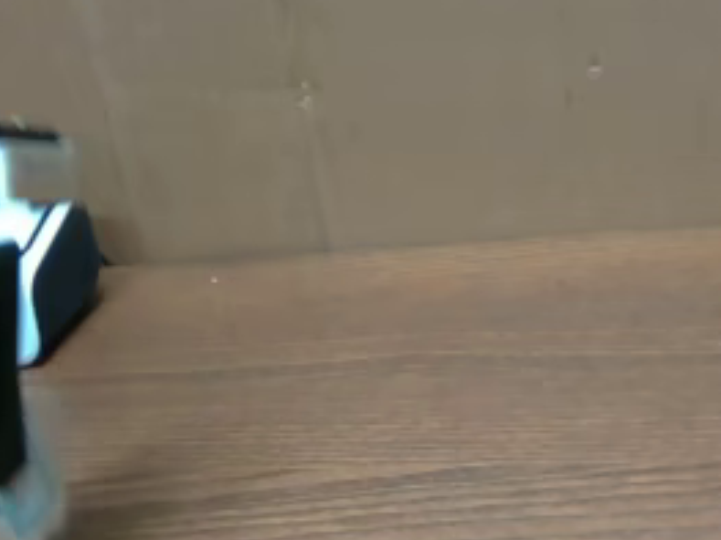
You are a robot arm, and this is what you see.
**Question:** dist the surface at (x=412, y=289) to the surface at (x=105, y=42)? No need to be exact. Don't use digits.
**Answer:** Two hundred seventy-six millimetres

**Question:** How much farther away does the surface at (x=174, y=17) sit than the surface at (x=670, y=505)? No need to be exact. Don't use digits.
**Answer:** Two hundred forty-six millimetres

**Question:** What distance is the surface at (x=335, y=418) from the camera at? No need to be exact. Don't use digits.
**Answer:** Four hundred fifty-eight millimetres

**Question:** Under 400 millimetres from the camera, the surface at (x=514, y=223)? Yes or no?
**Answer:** No

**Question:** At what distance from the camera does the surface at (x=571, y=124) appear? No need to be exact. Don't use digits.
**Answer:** Five hundred ninety millimetres

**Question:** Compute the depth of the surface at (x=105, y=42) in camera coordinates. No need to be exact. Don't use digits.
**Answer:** Six hundred twenty-four millimetres

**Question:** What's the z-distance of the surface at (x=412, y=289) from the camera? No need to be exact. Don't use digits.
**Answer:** Five hundred seventy-eight millimetres

